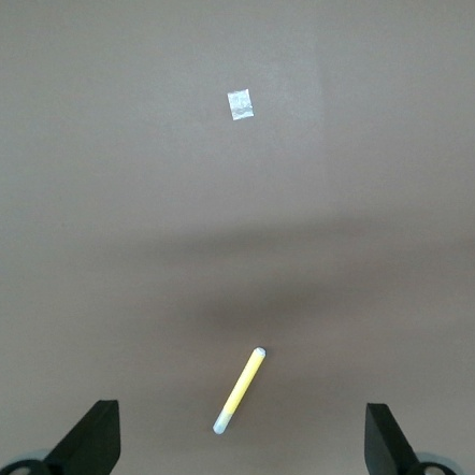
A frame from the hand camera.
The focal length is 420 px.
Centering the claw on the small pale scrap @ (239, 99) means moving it 2.5 cm left and 20.7 cm up.
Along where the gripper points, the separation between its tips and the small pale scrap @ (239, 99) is 31.8 cm.
